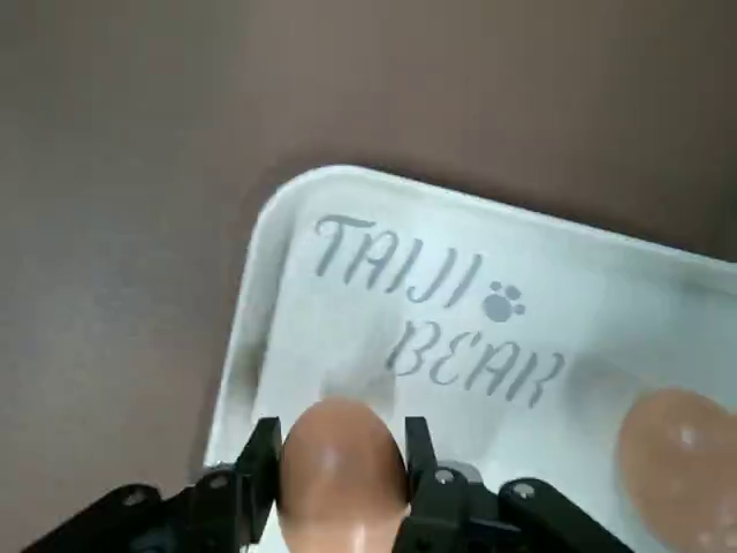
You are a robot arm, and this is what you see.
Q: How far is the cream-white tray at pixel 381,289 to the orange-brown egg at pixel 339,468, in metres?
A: 0.067
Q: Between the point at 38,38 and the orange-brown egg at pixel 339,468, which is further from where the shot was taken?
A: point at 38,38
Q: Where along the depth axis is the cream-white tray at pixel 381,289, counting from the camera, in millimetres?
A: 172
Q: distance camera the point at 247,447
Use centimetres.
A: 12.6
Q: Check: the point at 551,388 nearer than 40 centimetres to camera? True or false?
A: True.
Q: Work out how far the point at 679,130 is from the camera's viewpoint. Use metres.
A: 0.161
